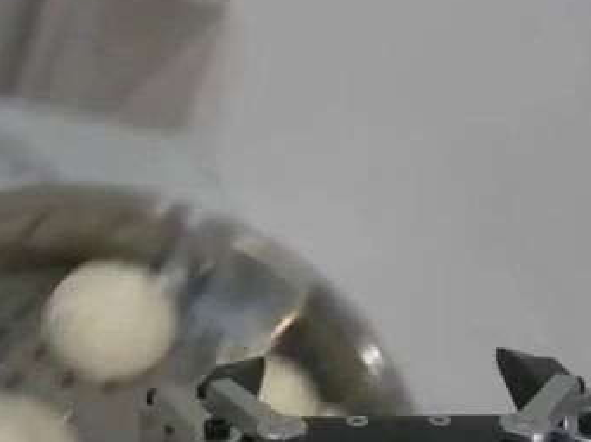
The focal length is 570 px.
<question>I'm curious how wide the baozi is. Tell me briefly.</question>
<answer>Something like 74 mm.</answer>
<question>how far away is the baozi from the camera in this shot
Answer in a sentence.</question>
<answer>The camera is 339 mm from the baozi.</answer>
